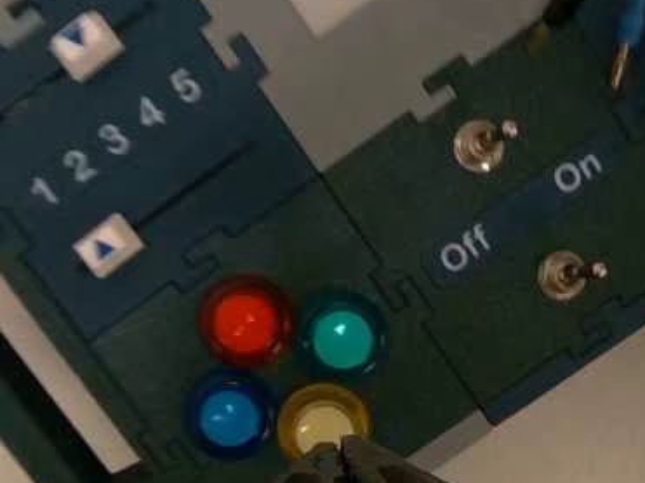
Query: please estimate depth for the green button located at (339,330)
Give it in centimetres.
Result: About 25.4 centimetres.
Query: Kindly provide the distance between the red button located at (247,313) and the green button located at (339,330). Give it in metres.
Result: About 0.031 metres.
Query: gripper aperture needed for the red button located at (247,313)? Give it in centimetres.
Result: About 3.1 centimetres.
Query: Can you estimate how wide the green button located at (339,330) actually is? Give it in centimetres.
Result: About 2.1 centimetres.
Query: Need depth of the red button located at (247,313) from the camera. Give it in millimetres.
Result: About 253 millimetres.
